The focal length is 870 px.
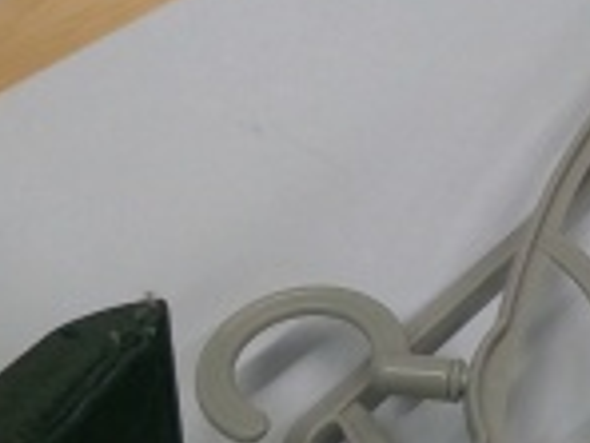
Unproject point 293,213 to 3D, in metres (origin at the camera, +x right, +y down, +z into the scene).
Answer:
(0.000, -0.003, 0.333)

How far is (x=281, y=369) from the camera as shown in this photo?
0.29m

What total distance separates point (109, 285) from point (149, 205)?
1.48 inches

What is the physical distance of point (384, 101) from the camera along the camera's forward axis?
1.192 ft

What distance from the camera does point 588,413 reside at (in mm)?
261

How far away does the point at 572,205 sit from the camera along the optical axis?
311 millimetres

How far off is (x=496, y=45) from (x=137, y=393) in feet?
1.05

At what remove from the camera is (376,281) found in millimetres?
307

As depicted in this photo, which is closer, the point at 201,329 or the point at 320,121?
the point at 201,329

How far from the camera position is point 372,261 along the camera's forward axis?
313 millimetres

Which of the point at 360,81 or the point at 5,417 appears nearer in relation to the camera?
the point at 5,417

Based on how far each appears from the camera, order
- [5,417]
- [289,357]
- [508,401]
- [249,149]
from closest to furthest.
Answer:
[5,417] → [508,401] → [289,357] → [249,149]

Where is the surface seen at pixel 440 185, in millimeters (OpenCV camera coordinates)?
(56, -14, 331)

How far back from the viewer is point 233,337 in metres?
0.28

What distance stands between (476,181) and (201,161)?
0.359 ft

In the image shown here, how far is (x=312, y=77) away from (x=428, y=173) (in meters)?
0.07

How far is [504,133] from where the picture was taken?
342 mm

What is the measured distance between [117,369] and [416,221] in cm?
24.7

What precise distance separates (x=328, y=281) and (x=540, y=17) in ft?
0.54

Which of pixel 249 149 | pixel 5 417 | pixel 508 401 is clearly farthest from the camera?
pixel 249 149

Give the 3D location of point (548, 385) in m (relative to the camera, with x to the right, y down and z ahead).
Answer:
(0.082, 0.053, 0.270)

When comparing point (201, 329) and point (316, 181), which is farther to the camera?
point (316, 181)

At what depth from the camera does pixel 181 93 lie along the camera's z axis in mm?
384
